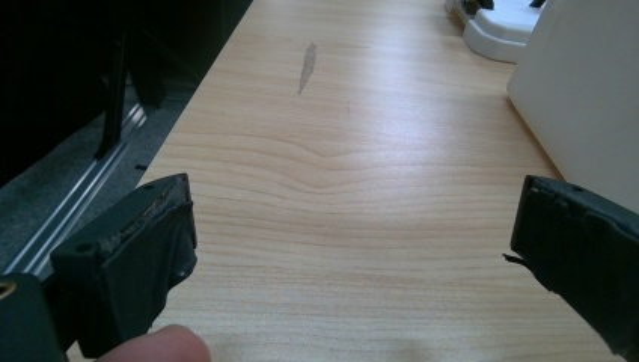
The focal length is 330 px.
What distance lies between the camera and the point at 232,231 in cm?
15.8

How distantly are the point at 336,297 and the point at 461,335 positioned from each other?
5.3cm

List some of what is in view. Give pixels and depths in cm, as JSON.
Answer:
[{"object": "bin", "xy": [580, 91], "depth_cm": 19.6}]

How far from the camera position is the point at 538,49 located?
0.766 feet

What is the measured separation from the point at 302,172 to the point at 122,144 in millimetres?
1136

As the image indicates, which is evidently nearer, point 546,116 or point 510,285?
point 510,285

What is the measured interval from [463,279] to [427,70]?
21.5 centimetres

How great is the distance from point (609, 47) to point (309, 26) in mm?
258

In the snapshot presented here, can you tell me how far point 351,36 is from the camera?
0.341 metres

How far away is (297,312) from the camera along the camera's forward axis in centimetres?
13.4

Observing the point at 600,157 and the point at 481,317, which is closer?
the point at 481,317

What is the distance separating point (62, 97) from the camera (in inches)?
33.30

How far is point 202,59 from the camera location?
1.188m

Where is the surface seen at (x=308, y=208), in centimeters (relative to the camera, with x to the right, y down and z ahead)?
(-0.6, 1.5, 17.3)

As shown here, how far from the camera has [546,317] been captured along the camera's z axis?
14.2 cm

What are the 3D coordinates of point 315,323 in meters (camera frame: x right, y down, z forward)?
(-0.002, 0.057, 0.131)

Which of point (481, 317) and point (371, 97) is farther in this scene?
point (371, 97)

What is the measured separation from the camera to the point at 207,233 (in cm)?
15.6
